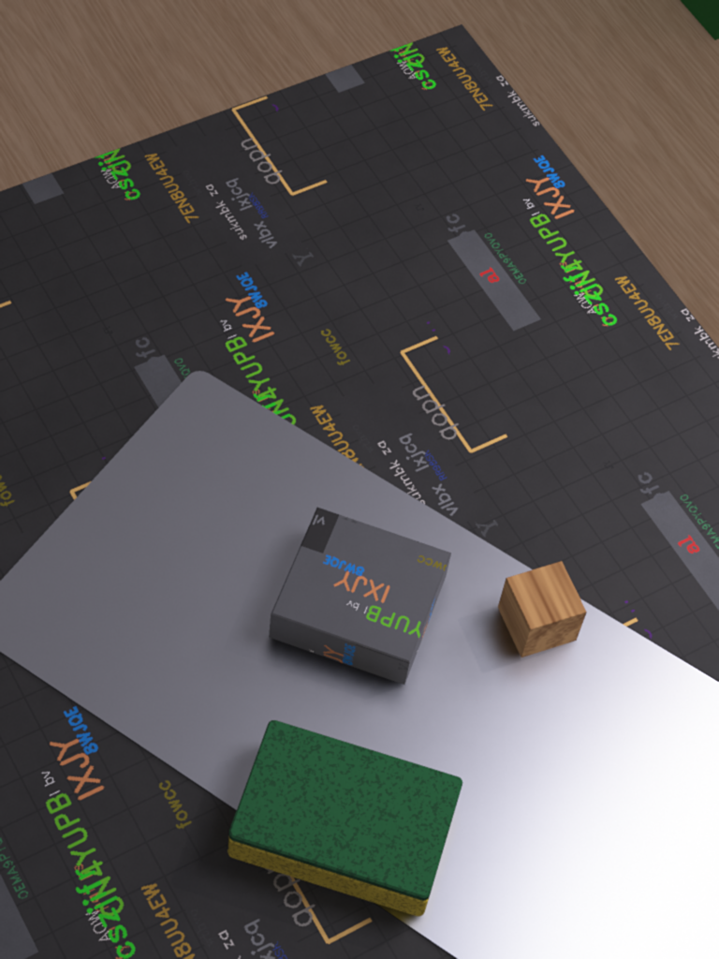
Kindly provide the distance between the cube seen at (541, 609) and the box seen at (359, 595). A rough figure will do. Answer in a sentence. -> The cube seen at (541, 609) and the box seen at (359, 595) sit about 10 cm from each other.
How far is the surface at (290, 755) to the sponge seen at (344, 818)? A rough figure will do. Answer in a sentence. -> The surface at (290, 755) and the sponge seen at (344, 818) sit about 4 cm from each other.
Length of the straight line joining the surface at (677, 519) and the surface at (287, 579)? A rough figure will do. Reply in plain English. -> Straight-line distance, the surface at (677, 519) to the surface at (287, 579): 24 cm.
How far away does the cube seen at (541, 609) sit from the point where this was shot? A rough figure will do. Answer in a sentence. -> The cube seen at (541, 609) has a depth from the camera of 106 cm.
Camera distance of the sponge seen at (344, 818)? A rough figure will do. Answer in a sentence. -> The camera is separated from the sponge seen at (344, 818) by 99 cm.
